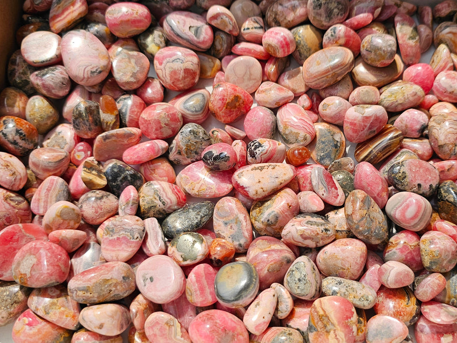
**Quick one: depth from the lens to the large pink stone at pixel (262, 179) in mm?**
242

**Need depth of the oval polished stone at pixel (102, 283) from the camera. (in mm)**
223

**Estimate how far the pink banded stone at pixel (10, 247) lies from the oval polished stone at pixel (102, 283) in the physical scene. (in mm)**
50

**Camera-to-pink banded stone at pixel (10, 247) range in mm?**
233

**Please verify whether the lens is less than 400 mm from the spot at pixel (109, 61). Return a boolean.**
True

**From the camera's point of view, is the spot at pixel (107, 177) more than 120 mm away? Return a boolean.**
True

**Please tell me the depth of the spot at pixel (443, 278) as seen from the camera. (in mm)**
231

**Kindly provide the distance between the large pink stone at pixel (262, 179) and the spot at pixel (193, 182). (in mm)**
37

